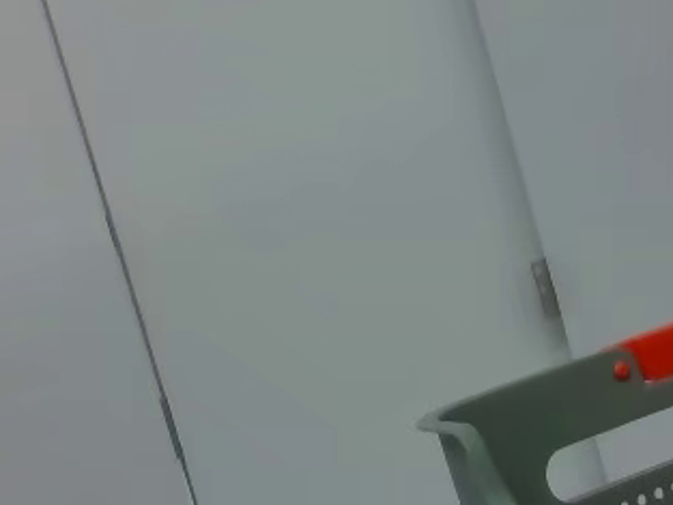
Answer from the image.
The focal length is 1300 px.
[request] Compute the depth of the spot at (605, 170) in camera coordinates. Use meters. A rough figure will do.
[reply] The spot at (605, 170) sits about 0.92 meters away.
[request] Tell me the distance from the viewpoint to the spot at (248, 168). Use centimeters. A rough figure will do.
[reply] Depth: 98 centimeters.
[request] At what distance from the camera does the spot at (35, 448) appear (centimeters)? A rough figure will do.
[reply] Maybe 94 centimeters.
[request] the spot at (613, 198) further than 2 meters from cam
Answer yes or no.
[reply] No.
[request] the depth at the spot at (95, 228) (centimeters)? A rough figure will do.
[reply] It's roughly 95 centimeters from the lens.
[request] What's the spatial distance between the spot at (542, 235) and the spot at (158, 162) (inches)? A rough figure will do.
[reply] Estimated: 12 inches.
